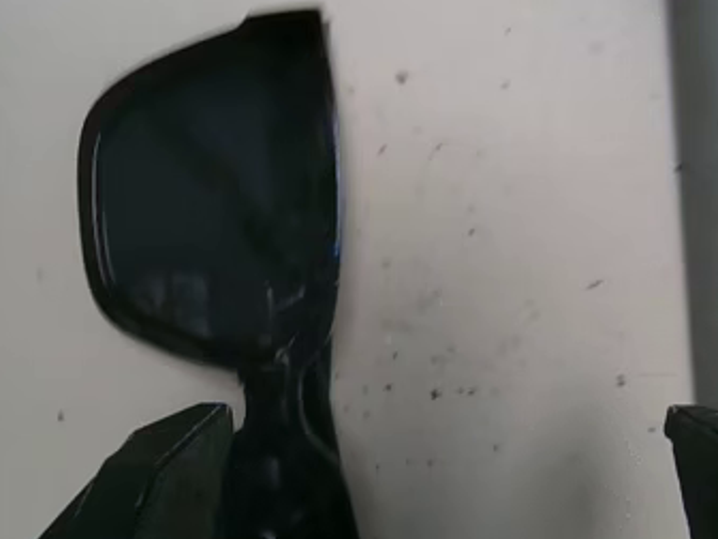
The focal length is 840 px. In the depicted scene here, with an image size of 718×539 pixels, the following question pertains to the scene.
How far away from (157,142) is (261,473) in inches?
2.74

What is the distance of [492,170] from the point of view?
0.602 ft

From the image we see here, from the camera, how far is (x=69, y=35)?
16.5 cm

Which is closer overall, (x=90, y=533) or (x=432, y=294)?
(x=90, y=533)

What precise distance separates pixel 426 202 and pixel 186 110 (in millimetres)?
52

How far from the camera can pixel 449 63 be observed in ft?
0.591

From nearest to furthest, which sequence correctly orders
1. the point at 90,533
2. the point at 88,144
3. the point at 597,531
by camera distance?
the point at 90,533 → the point at 88,144 → the point at 597,531

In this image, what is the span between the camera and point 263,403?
0.172 m

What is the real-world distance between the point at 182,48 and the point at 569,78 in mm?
81

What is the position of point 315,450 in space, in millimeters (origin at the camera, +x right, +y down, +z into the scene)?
(-9, 38, 175)

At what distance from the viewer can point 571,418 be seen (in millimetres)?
191

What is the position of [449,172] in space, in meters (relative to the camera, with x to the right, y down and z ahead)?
(0.019, -0.020, 0.182)

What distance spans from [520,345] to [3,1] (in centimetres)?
12.4

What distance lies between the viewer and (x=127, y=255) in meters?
0.169

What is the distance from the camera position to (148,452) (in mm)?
102

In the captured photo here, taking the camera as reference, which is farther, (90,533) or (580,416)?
(580,416)

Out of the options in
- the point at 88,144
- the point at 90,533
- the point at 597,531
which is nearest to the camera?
the point at 90,533

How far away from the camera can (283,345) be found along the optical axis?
0.172m

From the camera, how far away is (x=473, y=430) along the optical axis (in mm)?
186

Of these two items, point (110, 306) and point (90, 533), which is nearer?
point (90, 533)

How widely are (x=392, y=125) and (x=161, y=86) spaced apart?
0.153 feet

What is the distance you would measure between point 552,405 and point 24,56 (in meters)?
0.130

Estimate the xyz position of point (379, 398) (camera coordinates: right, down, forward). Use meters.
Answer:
(0.004, 0.028, 0.182)
